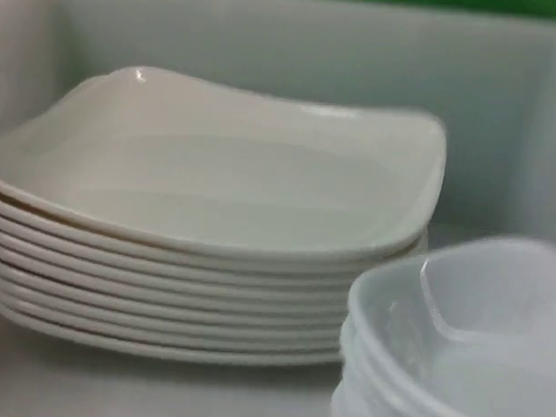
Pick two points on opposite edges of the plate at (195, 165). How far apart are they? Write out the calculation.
Physical size ≈ 23.6 cm
Edges: (8, 132), (435, 203)
Apparent size = sqrt((435 - 8)^2 + (203 - 132)^2) = 433 px
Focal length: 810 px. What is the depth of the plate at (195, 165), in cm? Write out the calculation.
Depth = focal length * physical size / apparent size = 810 * 23.6 / 433 = 44.1 cm
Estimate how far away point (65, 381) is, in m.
0.412
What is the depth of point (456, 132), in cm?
61.1
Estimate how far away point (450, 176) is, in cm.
62.6
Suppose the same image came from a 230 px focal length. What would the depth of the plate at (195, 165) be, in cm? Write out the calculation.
Depth = focal length * physical size / apparent size = 230 * 23.6 / 433 = 12.5 cm
